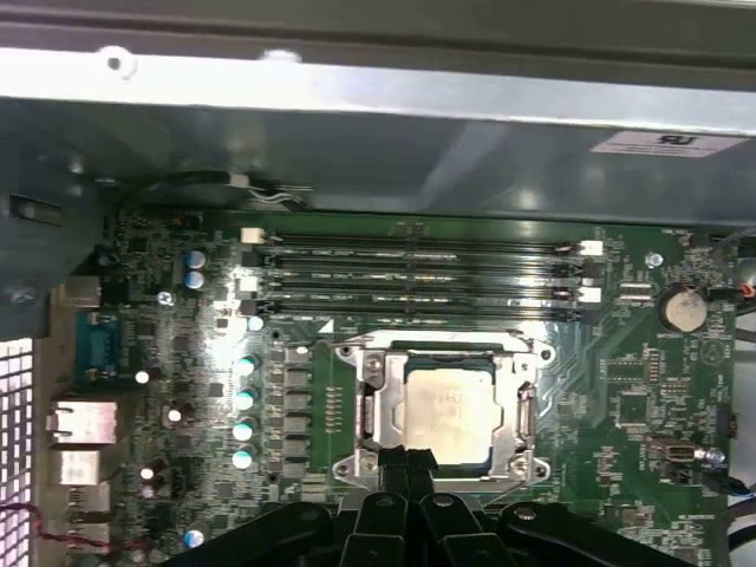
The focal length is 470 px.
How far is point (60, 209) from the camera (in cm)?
14.3
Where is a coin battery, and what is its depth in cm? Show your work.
Location: (680, 310)
Edges: (659, 310), (706, 310)
Size in the image = 706 − 659 = 47 px
Actual size ≈ 2.3 cm
Distance from the camera = focal length × actual size / size in the image = 470 × 2.3 / 47 = 23.0 cm
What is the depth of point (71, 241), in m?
0.152
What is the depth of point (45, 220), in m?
0.136
